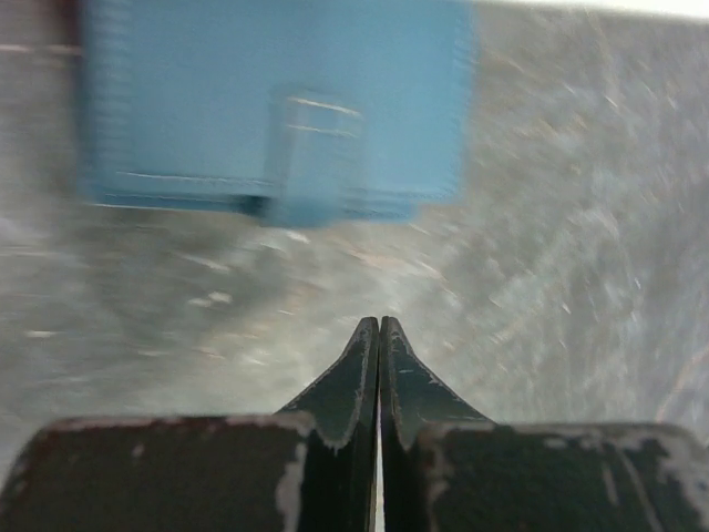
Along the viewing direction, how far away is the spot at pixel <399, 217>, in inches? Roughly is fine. 7 inches from the camera.
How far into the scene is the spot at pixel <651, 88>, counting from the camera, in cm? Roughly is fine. I'd estimate 24 centimeters.
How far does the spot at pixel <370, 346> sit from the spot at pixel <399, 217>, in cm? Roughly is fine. ~8 centimeters
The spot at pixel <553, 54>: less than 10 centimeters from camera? Nope
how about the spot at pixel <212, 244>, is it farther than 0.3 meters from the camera Nope
